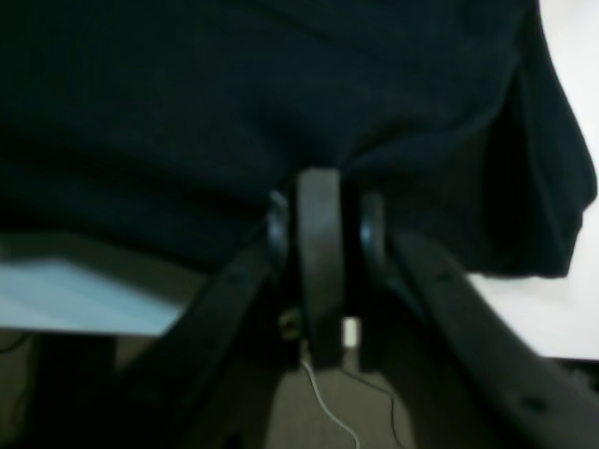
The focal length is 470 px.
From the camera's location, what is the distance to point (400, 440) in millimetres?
979

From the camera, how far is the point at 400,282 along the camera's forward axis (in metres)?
0.09

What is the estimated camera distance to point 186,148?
5.54 inches

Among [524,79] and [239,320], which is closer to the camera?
[239,320]

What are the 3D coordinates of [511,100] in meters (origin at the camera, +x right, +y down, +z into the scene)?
(0.074, -0.043, 0.159)

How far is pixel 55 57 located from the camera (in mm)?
139

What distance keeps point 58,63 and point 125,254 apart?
5.9 centimetres

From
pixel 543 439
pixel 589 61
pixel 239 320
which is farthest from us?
pixel 589 61

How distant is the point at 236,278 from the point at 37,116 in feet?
0.28

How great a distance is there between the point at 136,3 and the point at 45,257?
84 mm

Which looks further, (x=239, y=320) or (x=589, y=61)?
(x=589, y=61)

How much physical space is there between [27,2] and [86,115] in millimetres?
35

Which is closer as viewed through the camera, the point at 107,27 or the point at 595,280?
the point at 107,27

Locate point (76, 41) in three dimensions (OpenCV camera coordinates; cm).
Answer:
(-6.2, -5.1, 14.0)

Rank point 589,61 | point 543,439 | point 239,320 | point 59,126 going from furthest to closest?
point 589,61 > point 59,126 > point 239,320 > point 543,439

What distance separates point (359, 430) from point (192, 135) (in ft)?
3.14

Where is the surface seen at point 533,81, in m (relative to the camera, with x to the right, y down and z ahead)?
(0.086, -0.052, 0.167)

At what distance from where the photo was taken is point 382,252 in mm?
92

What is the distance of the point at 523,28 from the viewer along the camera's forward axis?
6.44 inches

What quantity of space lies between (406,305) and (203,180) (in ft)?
0.27

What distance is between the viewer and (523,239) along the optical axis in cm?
17.2

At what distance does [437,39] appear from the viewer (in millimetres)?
149

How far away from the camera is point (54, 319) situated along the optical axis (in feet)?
0.53
